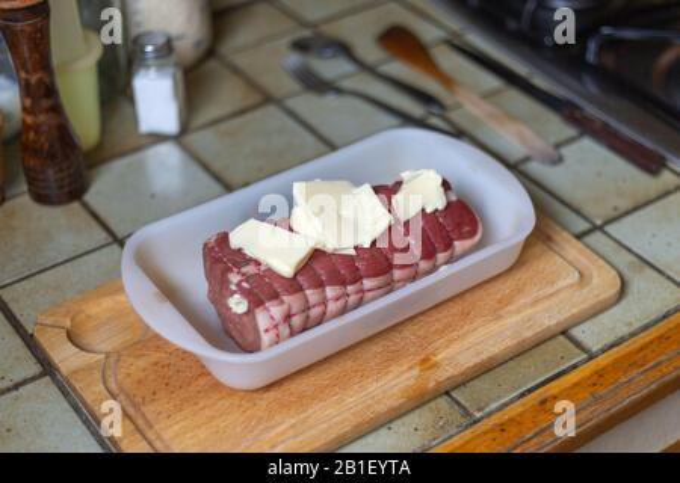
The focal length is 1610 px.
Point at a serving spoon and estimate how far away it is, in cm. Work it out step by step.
Pixel: (466, 95)
Endpoints: (384, 32), (556, 163)
Span in the image = sqrt((556 - 384)^2 + (163 - 32)^2) = 216 px
Real span: about 20.0 cm
Distance from the camera = focal length * real span / span in the image = 1610 * 20.0 / 216 = 149.1 cm
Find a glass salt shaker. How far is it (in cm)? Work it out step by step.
Pixel: (157, 85)
Endpoints: (151, 32), (163, 135)
Span in the image = sqrt((163 - 151)^2 + (135 - 32)^2) = 104 px
Real span: about 9.2 cm
Distance from the camera = focal length * real span / span in the image = 1610 * 9.2 / 104 = 142.4 cm
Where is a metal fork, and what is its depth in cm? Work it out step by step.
Pixel: (334, 89)
Endpoints: (283, 64), (454, 135)
Span in the image = sqrt((454 - 283)^2 + (135 - 64)^2) = 185 px
Real span: about 17.6 cm
Distance from the camera = focal length * real span / span in the image = 1610 * 17.6 / 185 = 153.2 cm
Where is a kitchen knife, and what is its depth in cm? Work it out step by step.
Pixel: (573, 113)
Endpoints: (448, 41), (662, 168)
Span in the image = sqrt((662 - 448)^2 + (168 - 41)^2) = 249 px
Real span: about 22.3 cm
Distance from the camera = focal length * real span / span in the image = 1610 * 22.3 / 249 = 144.2 cm
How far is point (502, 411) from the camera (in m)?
1.202
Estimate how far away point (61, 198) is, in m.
1.379
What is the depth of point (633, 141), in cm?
143.3
